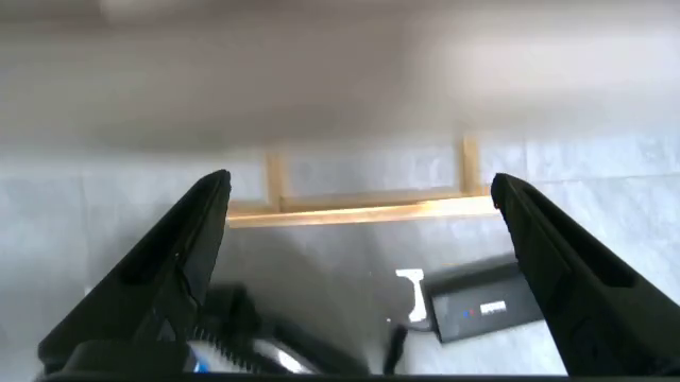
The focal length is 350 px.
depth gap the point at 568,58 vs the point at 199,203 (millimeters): 141
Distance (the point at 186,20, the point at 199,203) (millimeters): 199
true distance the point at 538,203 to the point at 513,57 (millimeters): 183
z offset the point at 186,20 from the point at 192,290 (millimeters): 149
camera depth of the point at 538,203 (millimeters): 100
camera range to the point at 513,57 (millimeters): 242
